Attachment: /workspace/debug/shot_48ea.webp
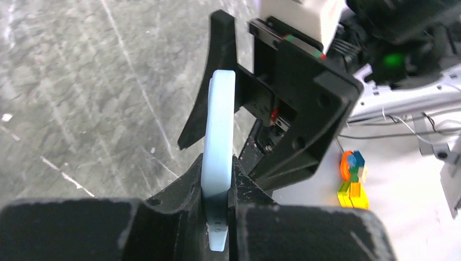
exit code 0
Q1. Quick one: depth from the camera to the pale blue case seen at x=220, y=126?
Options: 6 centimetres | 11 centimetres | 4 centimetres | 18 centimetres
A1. 11 centimetres

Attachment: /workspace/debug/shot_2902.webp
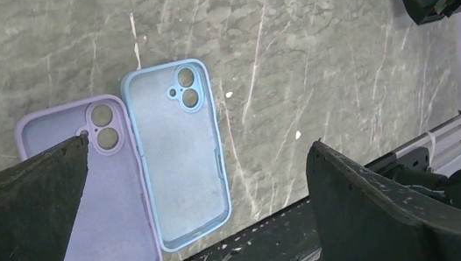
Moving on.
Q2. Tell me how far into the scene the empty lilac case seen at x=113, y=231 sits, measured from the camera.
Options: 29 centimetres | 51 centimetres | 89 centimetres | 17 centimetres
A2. 29 centimetres

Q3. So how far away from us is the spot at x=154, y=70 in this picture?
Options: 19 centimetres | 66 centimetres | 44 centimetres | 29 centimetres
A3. 29 centimetres

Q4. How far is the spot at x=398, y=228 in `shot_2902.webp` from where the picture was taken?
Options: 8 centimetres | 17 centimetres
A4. 8 centimetres

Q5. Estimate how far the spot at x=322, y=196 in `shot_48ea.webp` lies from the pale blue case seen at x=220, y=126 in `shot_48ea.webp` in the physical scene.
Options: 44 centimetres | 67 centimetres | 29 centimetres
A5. 67 centimetres

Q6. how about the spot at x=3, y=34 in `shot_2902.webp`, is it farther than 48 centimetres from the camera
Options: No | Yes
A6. No

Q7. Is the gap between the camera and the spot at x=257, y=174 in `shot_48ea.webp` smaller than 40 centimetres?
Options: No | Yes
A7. Yes

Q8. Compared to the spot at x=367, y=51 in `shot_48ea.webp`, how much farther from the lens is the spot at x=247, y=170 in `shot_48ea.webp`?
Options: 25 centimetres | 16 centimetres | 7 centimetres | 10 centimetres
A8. 25 centimetres

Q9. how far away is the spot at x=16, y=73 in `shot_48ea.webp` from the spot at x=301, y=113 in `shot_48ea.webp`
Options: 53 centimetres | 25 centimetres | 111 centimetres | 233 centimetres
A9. 25 centimetres

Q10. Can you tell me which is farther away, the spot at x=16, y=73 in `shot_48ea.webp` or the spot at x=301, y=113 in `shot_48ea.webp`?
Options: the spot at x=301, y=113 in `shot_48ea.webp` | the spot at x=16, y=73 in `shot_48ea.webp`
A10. the spot at x=16, y=73 in `shot_48ea.webp`

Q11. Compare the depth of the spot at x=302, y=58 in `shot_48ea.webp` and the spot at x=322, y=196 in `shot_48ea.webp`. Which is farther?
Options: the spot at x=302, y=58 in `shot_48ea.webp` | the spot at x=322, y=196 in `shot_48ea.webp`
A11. the spot at x=322, y=196 in `shot_48ea.webp`

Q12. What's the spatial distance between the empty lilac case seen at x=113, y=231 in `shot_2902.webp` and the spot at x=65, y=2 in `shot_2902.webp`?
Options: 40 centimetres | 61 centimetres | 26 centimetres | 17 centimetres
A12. 17 centimetres

